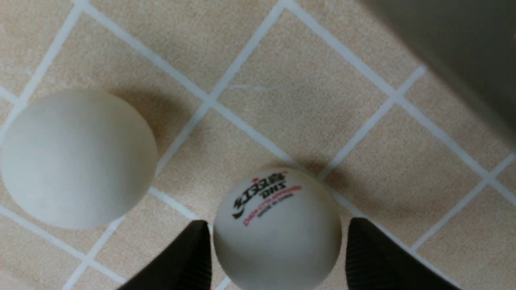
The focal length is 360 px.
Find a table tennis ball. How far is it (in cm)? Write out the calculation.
Pixel: (79, 155)
Edge pixels: (50, 95), (106, 222)
Apparent span = √((106 − 50)² + (222 − 95)²) = 139 px
True span ≈ 3.6 cm
Depth = focal length × true span ÷ apparent span = 360 × 3.6 ÷ 139 = 9.3 cm
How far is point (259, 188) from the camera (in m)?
0.104
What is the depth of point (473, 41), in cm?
11.5
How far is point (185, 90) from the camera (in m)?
0.119
